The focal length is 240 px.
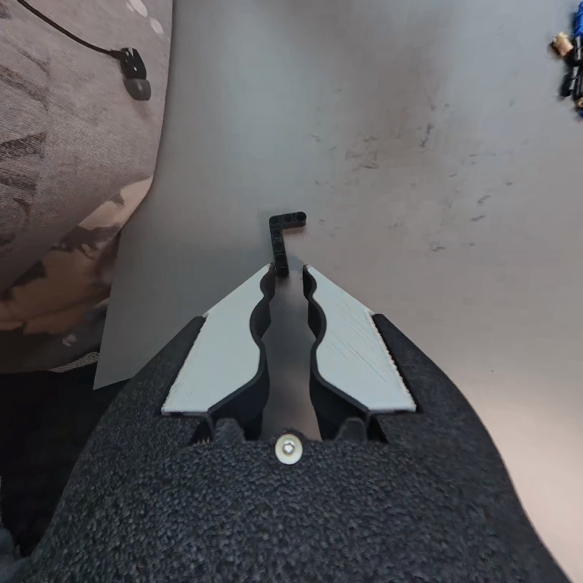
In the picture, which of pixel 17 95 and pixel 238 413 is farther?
pixel 17 95

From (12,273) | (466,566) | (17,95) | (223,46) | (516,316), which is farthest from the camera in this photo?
(223,46)

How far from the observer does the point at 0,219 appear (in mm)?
103

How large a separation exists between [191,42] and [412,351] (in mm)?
238

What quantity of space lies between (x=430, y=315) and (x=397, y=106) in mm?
137

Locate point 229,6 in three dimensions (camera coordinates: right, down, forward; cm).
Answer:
(-4.3, -19.8, 16.9)

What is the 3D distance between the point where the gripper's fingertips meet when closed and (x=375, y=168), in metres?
0.09

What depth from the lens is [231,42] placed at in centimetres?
16.8

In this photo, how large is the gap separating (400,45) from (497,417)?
9.54 inches

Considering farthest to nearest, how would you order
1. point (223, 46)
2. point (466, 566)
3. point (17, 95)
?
point (223, 46)
point (17, 95)
point (466, 566)

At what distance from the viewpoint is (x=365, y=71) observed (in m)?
0.16

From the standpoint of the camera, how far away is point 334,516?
0.04m

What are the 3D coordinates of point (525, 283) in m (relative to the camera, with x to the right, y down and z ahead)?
(0.141, -0.005, 0.148)

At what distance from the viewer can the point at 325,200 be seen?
158mm

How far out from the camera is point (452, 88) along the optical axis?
0.16 m

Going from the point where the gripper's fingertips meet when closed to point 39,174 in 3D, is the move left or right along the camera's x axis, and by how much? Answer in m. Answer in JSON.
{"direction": "left", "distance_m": 0.113}

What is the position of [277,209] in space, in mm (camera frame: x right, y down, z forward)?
(-9, -53, 159)

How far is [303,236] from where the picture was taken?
0.516 feet

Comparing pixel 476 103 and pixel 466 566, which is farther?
pixel 476 103

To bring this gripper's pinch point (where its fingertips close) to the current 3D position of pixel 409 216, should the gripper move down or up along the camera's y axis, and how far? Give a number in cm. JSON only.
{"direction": "up", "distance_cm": 3.3}

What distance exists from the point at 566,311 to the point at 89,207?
0.922 ft

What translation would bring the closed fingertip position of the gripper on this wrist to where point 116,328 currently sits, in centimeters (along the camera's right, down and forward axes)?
(-11.4, 3.9, 0.7)

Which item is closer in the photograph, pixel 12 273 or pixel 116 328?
pixel 12 273

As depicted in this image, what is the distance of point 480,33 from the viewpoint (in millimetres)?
159

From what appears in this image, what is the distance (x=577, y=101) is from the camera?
152mm

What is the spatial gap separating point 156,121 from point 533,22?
0.25 meters

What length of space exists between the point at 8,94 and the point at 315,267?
0.15 metres
